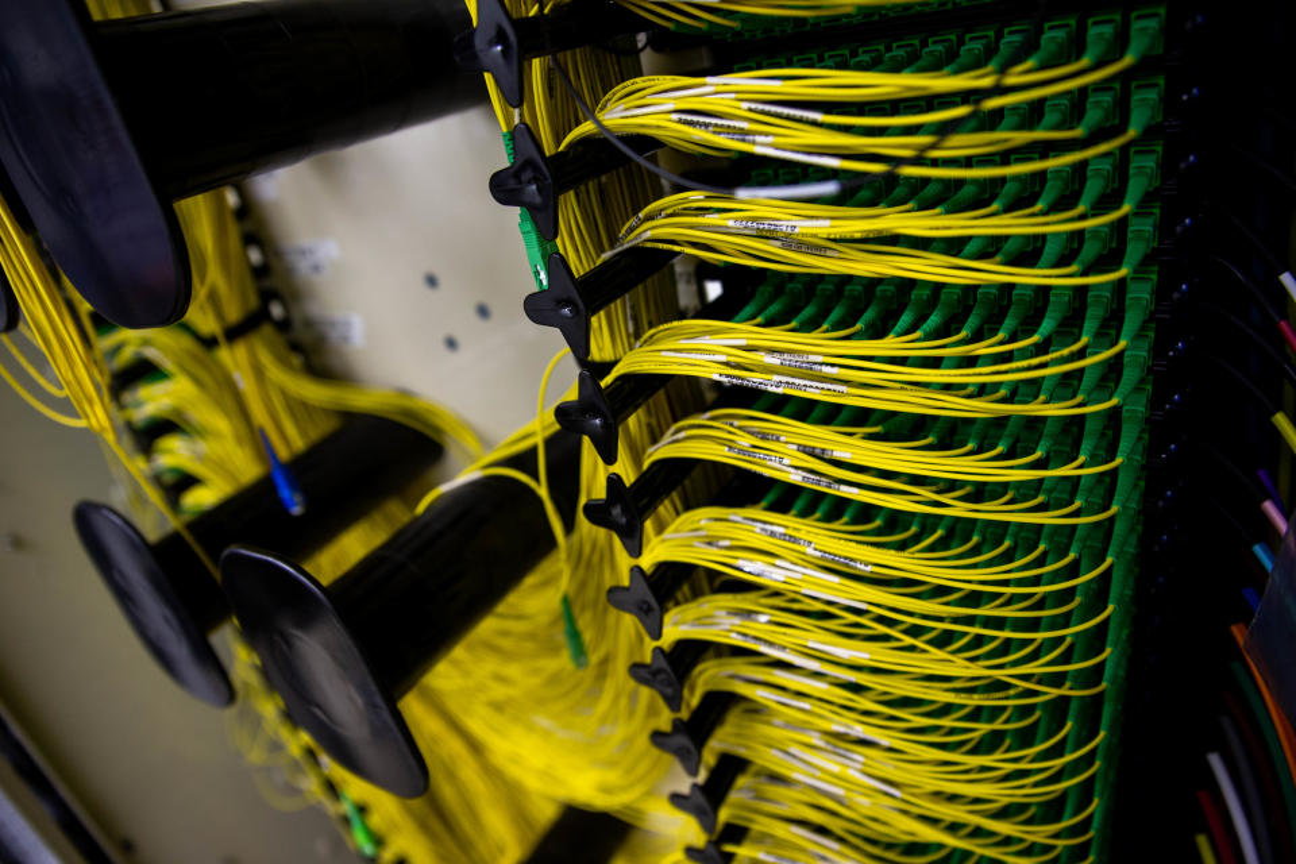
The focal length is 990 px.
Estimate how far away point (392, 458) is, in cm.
66.8
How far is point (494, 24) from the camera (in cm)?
36.2
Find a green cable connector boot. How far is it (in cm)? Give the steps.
Position in the image: (573, 636)
Edges: (563, 594), (581, 668)
Span in the image = sqrt((581 - 563)**2 + (668 - 594)**2) = 76 px
True span ~ 4.3 cm
Distance from the camera = focal length * true span / span in the image = 990 * 4.3 / 76 = 56.0 cm
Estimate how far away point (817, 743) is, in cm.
51.1
